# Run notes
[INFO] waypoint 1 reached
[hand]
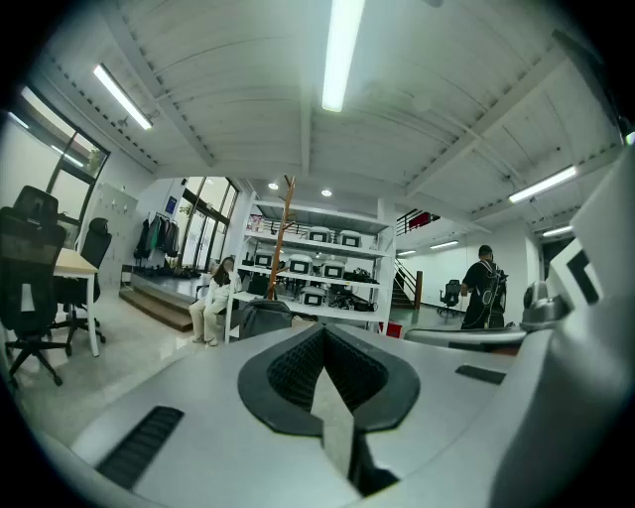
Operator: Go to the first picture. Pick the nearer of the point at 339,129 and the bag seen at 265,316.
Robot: bag seen at 265,316
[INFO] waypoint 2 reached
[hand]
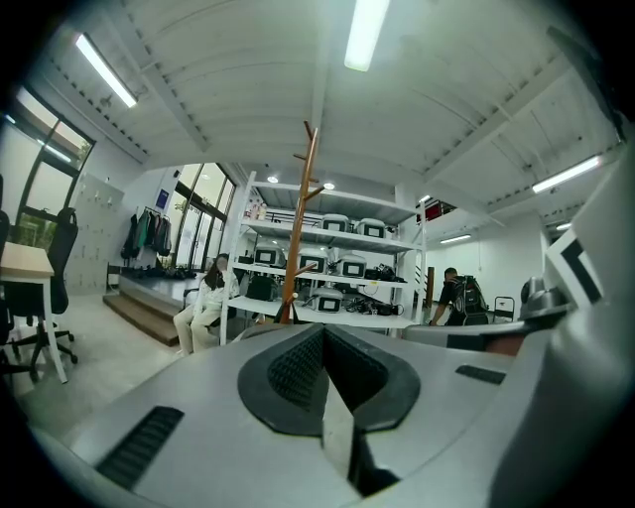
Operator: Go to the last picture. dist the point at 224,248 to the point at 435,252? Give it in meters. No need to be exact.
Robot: 8.8
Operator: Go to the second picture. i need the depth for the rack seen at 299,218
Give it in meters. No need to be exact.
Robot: 0.5
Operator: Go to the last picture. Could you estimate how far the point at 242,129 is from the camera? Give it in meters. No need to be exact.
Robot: 1.6
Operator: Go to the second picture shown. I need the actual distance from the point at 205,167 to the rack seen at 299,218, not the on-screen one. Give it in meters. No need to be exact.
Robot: 6.1
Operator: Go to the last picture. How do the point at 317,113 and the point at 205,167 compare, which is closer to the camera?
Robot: point at 317,113
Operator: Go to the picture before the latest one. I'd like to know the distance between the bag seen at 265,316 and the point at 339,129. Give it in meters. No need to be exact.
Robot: 2.2
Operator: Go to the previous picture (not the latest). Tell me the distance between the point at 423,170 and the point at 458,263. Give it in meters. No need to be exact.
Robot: 3.8
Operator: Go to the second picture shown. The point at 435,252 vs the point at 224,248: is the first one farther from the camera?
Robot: no
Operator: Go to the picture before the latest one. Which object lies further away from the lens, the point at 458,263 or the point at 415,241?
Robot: point at 415,241
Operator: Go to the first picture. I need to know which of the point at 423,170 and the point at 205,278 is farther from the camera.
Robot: point at 205,278
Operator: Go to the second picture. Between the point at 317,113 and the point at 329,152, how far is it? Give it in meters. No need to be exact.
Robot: 0.8
